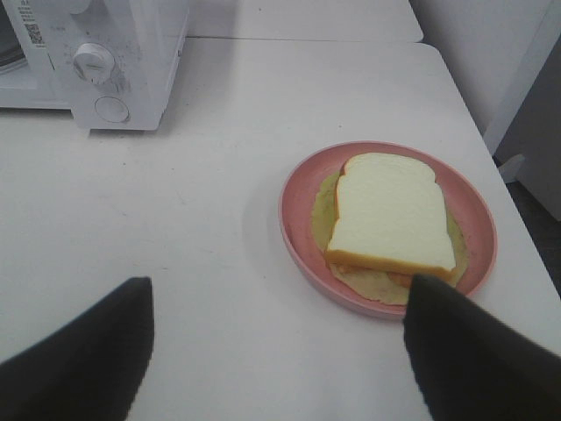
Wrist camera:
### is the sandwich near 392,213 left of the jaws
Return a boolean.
false

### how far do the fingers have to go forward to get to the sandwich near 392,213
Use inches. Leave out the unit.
10.3

